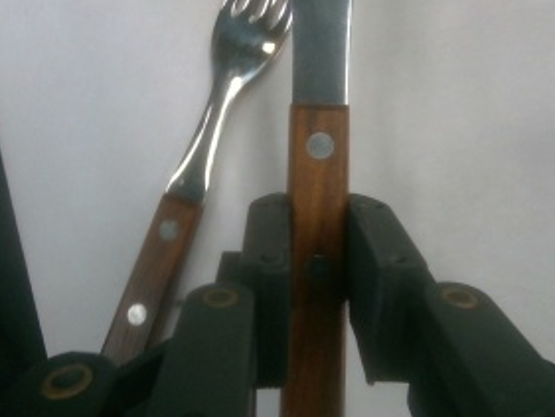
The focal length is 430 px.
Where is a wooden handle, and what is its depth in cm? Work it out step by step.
Position in the image: (149, 291)
Edge pixels: (132, 274), (173, 289)
Apparent span = √((173 - 132)² + (289 - 274)²) = 44 px
Actual span ≈ 1.3 cm
Distance from the camera = focal length × actual span / apparent span = 430 × 1.3 / 44 = 12.7 cm
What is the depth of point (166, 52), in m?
0.146
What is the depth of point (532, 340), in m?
0.138
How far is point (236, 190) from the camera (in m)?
0.142
